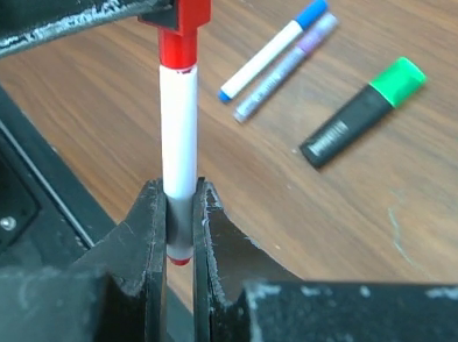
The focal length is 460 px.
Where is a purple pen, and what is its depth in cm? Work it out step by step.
Pixel: (328, 23)
Edge pixels: (237, 120), (333, 16)
Span in the image = sqrt((333 - 237)^2 + (120 - 16)^2) = 142 px
Real span ≈ 12.0 cm
Depth = focal length * real span / span in the image = 460 * 12.0 / 142 = 38.9 cm
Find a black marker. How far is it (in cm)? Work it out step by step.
Pixel: (394, 84)
Edge pixels: (308, 158), (416, 67)
Span in the image = sqrt((416 - 308)^2 + (158 - 67)^2) = 141 px
Real span ≈ 10.5 cm
Depth = focal length * real span / span in the image = 460 * 10.5 / 141 = 34.3 cm
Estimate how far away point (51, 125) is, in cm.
49.4
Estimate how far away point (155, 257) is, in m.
0.086
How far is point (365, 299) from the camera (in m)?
0.033
